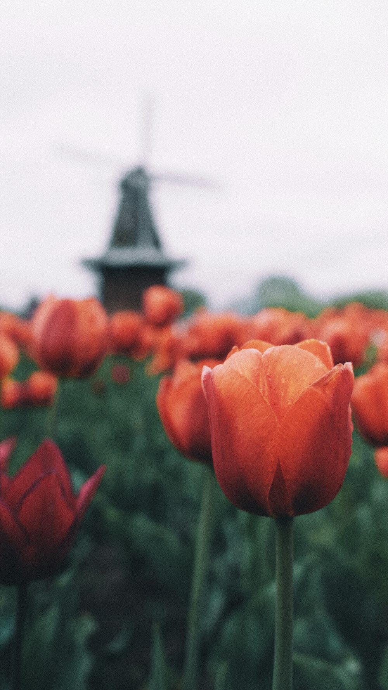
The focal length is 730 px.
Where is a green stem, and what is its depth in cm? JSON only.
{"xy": [52, 415], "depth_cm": 56.3}
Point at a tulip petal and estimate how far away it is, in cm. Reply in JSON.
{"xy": [241, 431], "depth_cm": 26.6}
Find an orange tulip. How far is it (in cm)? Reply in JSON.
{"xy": [279, 427], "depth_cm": 26.5}
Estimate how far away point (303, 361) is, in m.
0.271
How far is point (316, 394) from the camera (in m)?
0.260
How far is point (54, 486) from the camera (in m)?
0.327
